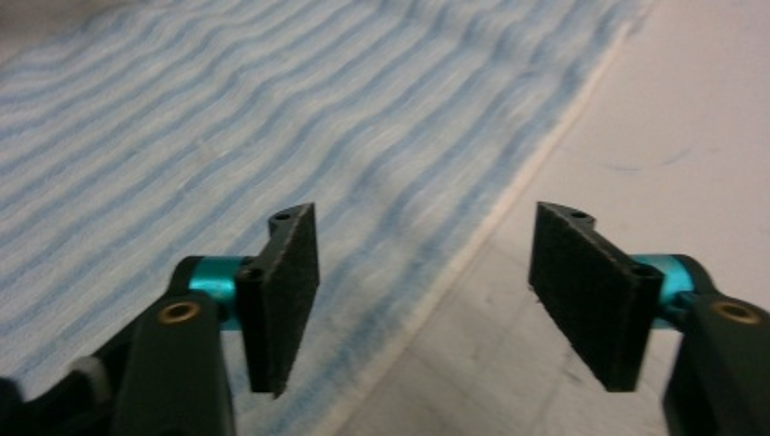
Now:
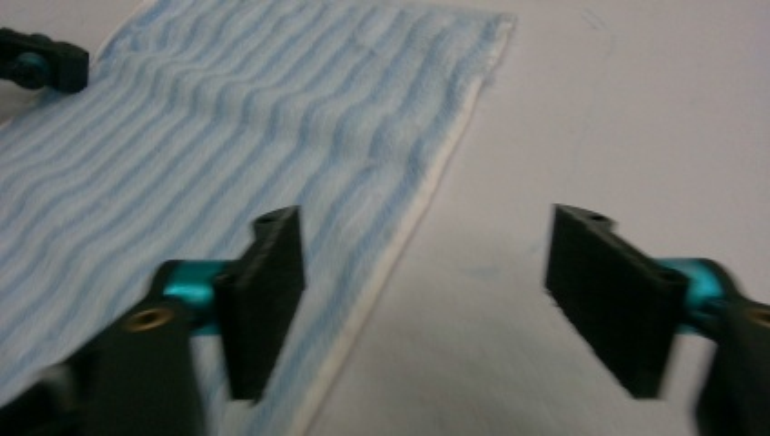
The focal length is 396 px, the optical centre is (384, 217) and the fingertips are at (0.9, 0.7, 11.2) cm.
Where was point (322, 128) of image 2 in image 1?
[487, 35]
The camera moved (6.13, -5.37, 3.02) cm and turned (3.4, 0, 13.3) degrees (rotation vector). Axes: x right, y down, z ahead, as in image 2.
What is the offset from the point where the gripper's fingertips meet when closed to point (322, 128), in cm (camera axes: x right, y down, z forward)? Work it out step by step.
In image 1: (487, 35)
Lens distortion: small
With the camera's turn undone = (487, 35) rotated by (-3.4, 0, -13.3) degrees = (443, 44)
Parallax in x = 443 - 322 = 121 px
Pixels from centre = 443 - 384 = 59 px
Depth = (focal length × move right - pixels from centre × move ahead) / parallax = (396 × 6.13 - 59 × 3.02) / 121 = (2427.48 - 178.18) / 121 = 2249.3 / 121 = 18.6 cm
Right of the camera = (x - centre x) × depth / focal length = (322 - 384) × 18.6 / 396 = -2.9 cm
Down from the camera = (y - centre y) × depth / focal length = (128 - 217) × 18.6 / 396 = -4.2 cm
From the fingertips = (right, down, depth) - fingertips = (-2.9, -4.2, 18.6) - (0.9, 0.7, 11.2) = (-3.8, -4.9, 7.4) cm
If I closed now, would that point be between the fingertips? no
